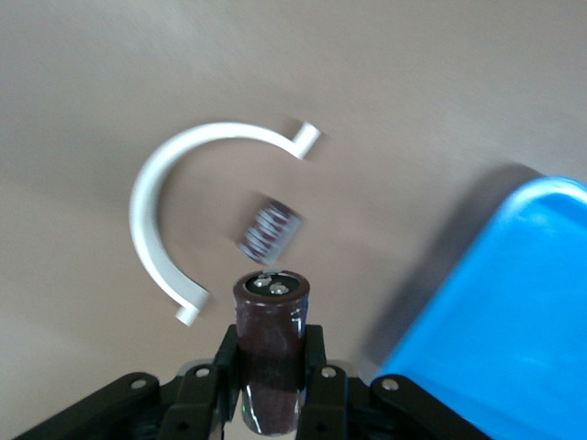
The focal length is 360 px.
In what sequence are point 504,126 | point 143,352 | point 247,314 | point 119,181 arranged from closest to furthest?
point 247,314 < point 504,126 < point 119,181 < point 143,352

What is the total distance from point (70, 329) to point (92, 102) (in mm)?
216

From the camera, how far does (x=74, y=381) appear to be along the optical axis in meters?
0.360

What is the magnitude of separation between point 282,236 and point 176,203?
96 millimetres

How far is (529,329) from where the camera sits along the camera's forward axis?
322 mm

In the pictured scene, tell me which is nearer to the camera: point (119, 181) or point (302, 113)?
point (302, 113)

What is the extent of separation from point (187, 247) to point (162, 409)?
0.698ft

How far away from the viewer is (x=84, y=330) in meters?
0.340

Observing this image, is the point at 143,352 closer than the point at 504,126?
No

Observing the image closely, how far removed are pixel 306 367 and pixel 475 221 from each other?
0.226 meters

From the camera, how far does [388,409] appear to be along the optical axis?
0.102 meters

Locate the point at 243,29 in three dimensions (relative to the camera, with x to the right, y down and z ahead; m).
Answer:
(-0.038, -0.140, 0.255)

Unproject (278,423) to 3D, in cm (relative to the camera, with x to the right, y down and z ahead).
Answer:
(-0.7, 8.0, 14.1)

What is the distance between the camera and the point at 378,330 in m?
0.331

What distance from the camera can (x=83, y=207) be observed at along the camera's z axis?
0.987 feet

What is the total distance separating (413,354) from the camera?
0.995 ft

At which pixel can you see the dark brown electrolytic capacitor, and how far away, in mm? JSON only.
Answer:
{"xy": [271, 306], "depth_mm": 130}

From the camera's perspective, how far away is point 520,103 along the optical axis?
26.6 centimetres
